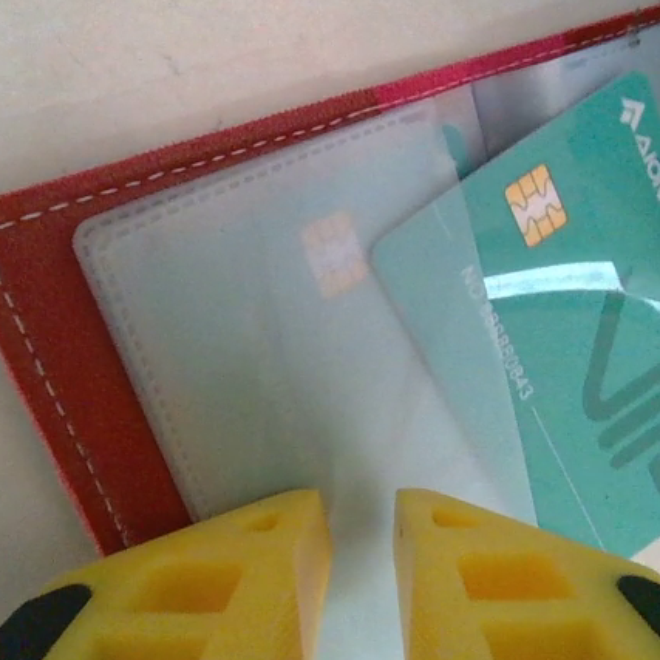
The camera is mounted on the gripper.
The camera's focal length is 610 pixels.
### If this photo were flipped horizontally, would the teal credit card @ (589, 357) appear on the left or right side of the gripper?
left

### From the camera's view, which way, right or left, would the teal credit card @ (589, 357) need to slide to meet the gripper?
left

